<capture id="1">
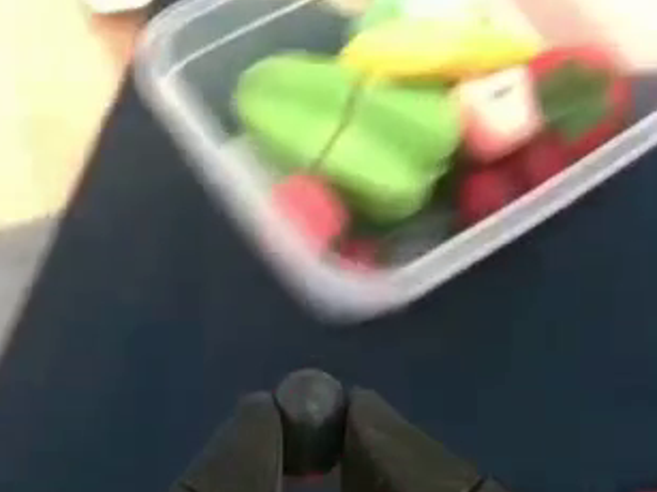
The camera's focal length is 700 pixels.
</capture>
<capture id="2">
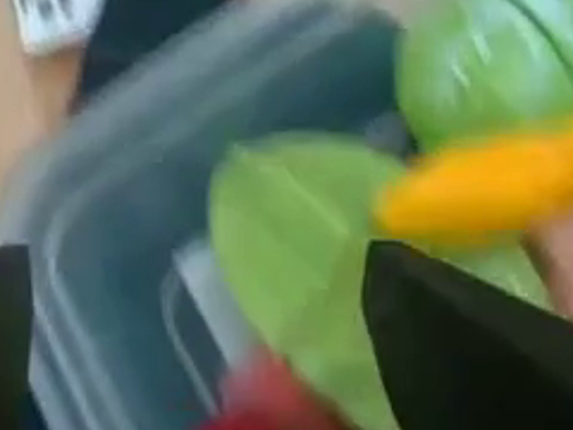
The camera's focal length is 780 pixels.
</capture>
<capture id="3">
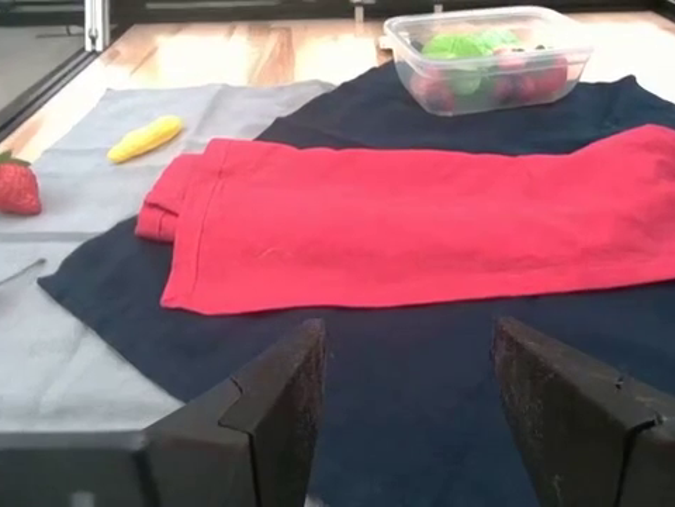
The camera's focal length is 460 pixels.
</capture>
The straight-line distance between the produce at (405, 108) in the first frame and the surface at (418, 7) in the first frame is 52 millimetres.
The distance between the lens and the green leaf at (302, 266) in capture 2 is 157 millimetres.
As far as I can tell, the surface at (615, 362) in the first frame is 232 millimetres from the camera.
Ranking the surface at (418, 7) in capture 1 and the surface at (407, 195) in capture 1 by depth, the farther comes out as the surface at (418, 7) in capture 1.
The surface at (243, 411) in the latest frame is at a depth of 64 millimetres.
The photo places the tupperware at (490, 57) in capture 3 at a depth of 349 millimetres.
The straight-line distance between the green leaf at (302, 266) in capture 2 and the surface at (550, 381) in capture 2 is 85 millimetres.
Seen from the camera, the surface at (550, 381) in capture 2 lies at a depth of 74 millimetres.
